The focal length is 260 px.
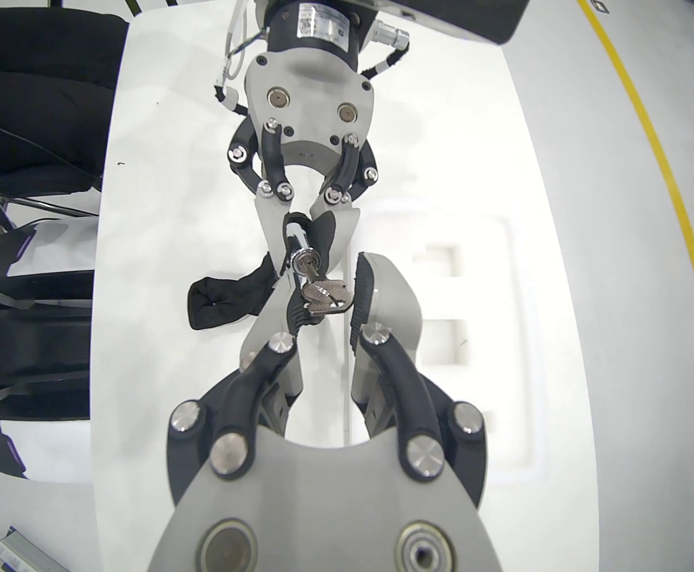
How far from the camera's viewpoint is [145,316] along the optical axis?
30.5cm

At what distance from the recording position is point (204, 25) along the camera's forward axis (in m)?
0.38

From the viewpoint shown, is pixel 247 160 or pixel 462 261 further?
pixel 462 261

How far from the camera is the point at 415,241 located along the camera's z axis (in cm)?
29.6

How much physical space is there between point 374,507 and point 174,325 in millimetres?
323

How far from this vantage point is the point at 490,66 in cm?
37.9

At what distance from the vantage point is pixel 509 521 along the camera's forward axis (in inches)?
10.75

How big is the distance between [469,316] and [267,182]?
0.837 ft

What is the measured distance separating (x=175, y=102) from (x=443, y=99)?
1.257 ft

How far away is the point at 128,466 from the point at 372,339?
1.201ft

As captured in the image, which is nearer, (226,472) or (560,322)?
(226,472)

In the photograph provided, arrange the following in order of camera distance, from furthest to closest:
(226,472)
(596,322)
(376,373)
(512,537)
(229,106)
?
(596,322) > (512,537) > (229,106) > (376,373) > (226,472)

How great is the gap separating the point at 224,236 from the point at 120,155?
0.19 metres

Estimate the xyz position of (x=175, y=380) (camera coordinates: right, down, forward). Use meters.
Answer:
(-0.184, 0.120, 0.294)

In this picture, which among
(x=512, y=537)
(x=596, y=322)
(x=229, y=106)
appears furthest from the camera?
(x=596, y=322)

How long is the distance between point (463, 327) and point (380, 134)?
274mm

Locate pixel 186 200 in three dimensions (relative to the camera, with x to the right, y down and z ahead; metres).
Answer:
(-0.191, -0.098, 0.330)

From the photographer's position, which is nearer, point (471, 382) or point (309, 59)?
point (309, 59)

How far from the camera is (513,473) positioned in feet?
0.92

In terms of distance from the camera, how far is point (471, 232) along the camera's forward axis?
0.993 ft

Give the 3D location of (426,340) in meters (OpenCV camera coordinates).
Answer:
(0.100, 0.071, 0.283)

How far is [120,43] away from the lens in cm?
44.6

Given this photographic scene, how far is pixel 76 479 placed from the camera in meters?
0.47
